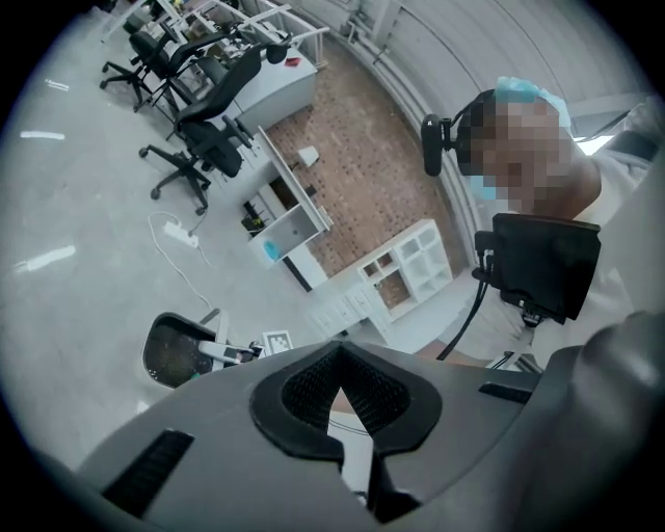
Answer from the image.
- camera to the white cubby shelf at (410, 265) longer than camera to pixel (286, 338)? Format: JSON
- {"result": true}
